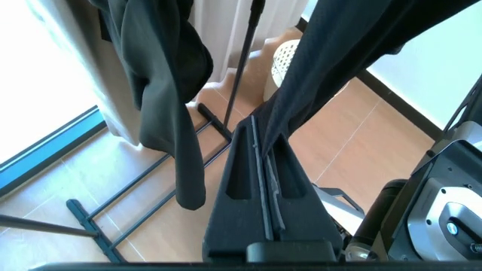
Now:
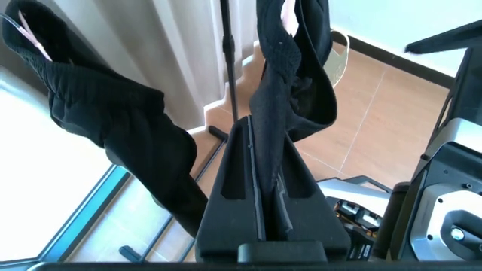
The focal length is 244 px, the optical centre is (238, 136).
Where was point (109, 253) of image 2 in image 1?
[54, 203]
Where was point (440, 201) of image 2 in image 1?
[443, 191]
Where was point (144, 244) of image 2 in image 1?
[96, 203]
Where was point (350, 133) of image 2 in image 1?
[333, 150]
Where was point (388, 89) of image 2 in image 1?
[376, 120]
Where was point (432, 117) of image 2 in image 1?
[407, 156]
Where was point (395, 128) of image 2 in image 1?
[375, 157]
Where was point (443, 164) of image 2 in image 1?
[449, 161]
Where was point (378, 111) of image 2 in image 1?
[363, 137]
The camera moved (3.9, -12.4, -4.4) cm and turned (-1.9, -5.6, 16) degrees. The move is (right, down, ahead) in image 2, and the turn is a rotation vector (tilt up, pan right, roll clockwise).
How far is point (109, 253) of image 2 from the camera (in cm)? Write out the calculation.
Same point in image 1: (54, 203)
Lens distortion: small
Without the rotation = (54, 203) rotated by (1.9, 5.6, -16) degrees = (112, 232)
Shift in y = 232 - 253 = -21 px
Pixels from centre = 232 - 136 = 96 px
Depth = (focal length · move down - pixels from centre · move ahead) / shift = (244 · (-12.4) - 96 · (-4.4)) / (-21) = (-3025.6 - (-422.4)) / (-21) = -2603.2 / (-21) = 124.0 cm
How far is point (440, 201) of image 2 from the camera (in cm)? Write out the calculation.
Same point in image 1: (443, 191)
Lens distortion: small
Without the rotation = (443, 191) rotated by (1.9, 5.6, -16) degrees = (494, 120)
Shift in y = 120 - 201 = -81 px
Pixels from centre = 120 - 136 = -16 px
Depth = (focal length · move down - pixels from centre · move ahead) / shift = (244 · (-12.4) - (-16) · (-4.4)) / (-81) = (-3025.6 - 70.4) / (-81) = -3096 / (-81) = 38.2 cm
